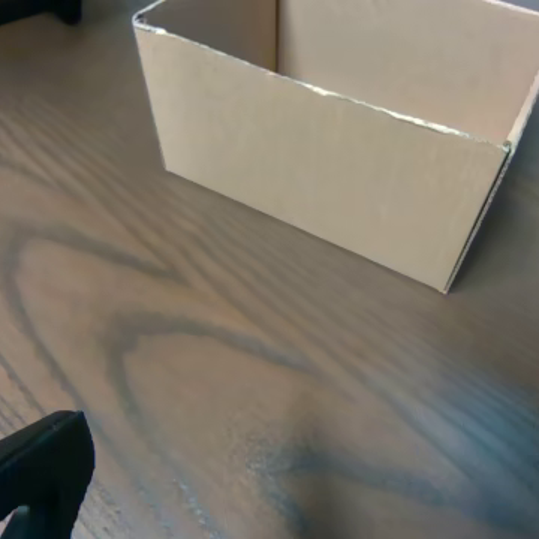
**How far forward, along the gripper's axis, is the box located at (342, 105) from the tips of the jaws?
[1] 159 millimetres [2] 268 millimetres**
1

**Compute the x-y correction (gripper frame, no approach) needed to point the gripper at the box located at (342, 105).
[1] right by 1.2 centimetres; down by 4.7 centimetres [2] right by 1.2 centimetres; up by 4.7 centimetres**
2

